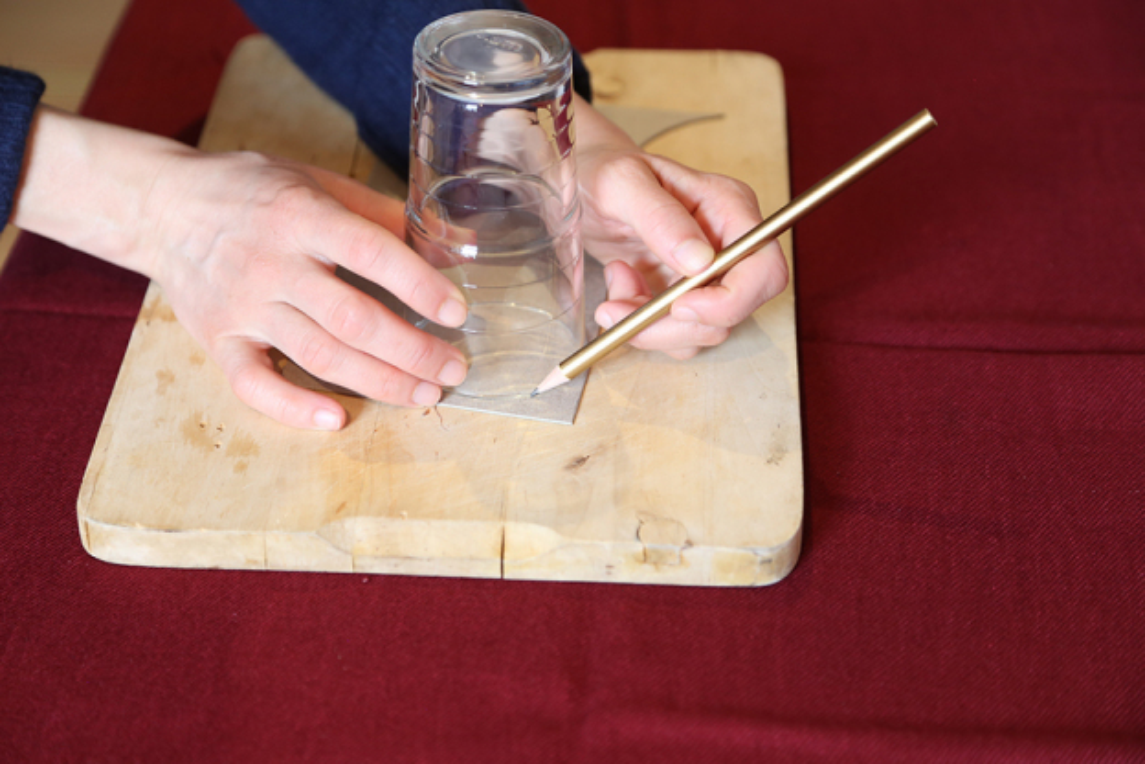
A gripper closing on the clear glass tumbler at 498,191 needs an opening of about 62 millimeters.
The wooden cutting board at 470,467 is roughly 246 millimeters across.
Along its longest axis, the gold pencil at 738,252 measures 165 millimeters.
